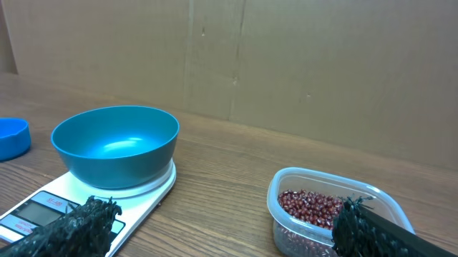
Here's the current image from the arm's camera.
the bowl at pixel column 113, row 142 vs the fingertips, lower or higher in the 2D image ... higher
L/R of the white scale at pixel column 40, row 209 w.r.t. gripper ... left
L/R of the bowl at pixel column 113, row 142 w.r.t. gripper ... left
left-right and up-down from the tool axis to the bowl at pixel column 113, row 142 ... left: 19 centimetres / down: 12 centimetres
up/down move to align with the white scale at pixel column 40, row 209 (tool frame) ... down: 14 centimetres
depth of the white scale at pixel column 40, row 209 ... 29 centimetres
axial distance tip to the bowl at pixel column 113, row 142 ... 27 centimetres
